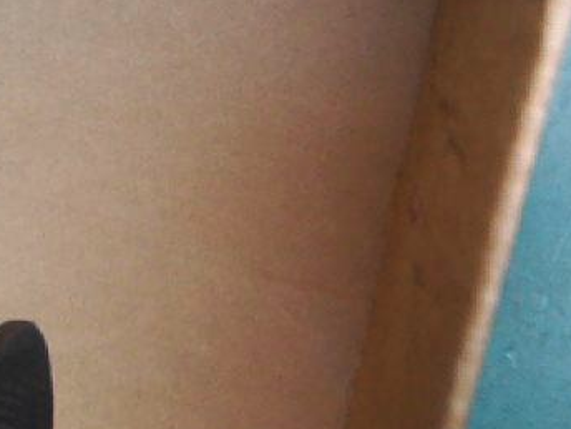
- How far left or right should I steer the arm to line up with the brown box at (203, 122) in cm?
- 3.1 centimeters left
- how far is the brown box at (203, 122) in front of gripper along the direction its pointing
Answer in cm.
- 9.1 centimeters
